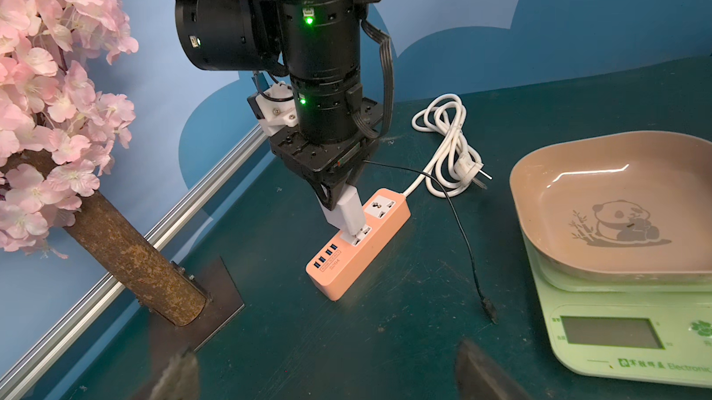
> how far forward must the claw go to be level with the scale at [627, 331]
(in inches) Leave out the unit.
3.3
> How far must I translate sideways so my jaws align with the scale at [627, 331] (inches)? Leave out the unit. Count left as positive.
-8.7
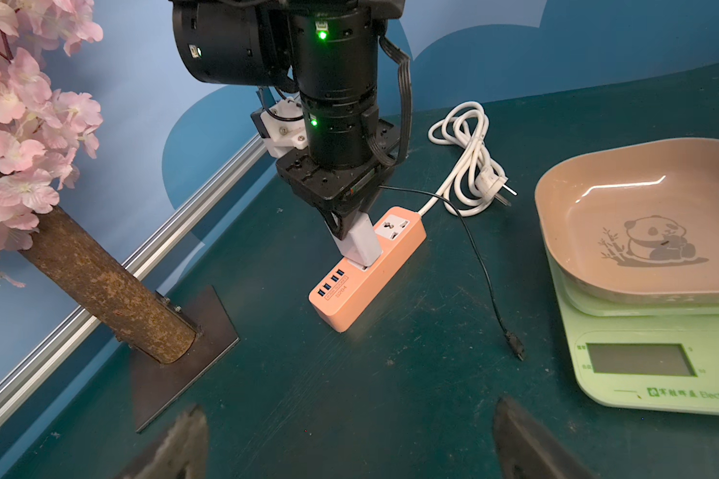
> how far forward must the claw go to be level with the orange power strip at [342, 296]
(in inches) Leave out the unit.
8.1
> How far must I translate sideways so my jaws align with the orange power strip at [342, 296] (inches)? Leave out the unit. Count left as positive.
+0.2
